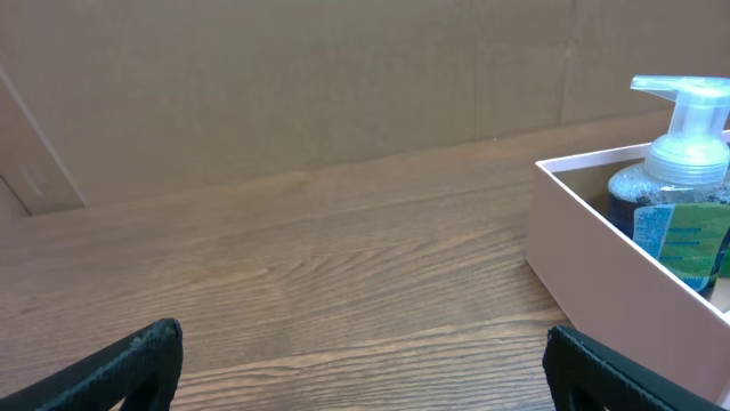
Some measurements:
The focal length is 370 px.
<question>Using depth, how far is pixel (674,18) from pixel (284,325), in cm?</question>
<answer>69.7</answer>
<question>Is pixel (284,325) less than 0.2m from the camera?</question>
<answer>nope</answer>
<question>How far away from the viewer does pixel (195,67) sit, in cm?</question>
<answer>51.7</answer>
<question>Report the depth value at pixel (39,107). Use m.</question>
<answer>0.523</answer>
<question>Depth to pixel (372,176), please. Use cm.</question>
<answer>55.7</answer>
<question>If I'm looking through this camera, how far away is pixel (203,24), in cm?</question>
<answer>49.1</answer>
